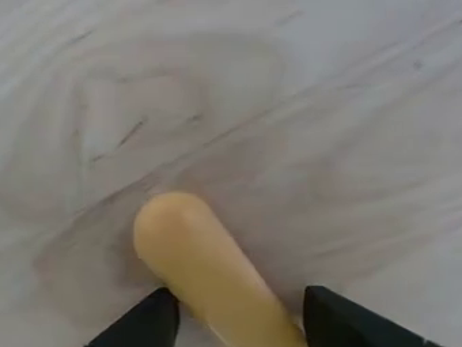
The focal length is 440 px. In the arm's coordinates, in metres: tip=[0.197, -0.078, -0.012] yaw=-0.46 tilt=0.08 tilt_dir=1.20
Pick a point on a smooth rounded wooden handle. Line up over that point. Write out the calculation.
Smooth rounded wooden handle: at (211, 275)
Going straight down, the gripper lands at: (234, 304)
Error right in the picture ≈ -0.006 m
Error up in the picture ≈ 0.009 m
Picture right, in the arm's axes = (cos(yaw), sin(yaw)) = (cos(-0.46), sin(-0.46)) = (0.896, -0.444)
Picture up, in the arm's axes = (-sin(yaw), cos(yaw)) = (0.444, 0.896)
Move = error right · picture right + error up · picture up = -0.006 · (0.896, -0.444) + 0.009 · (0.444, 0.896) = (-0.001, 0.011) m
Target = tip + move = (0.197, -0.078) + (-0.001, 0.011) = (0.196, -0.067) m
Distance to move = √((-0.001)² + 0.011²) = 0.011 m
Lined up to begin with (within 0.02 m)? 0.011 < 0.02, so yes
